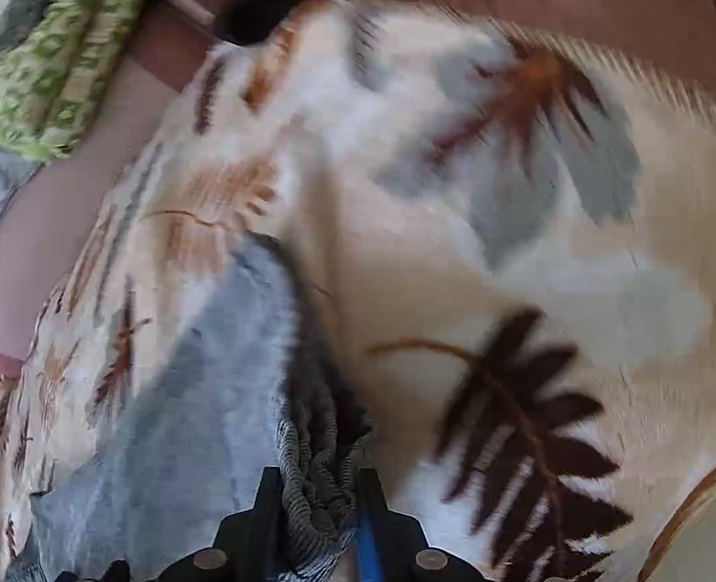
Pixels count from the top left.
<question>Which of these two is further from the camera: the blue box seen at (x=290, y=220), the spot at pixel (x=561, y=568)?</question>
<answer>Not found.</answer>
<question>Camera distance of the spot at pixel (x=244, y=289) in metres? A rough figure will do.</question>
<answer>0.22</answer>
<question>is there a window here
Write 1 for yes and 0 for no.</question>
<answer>0</answer>
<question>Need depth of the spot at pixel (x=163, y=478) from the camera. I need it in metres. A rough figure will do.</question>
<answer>0.20</answer>
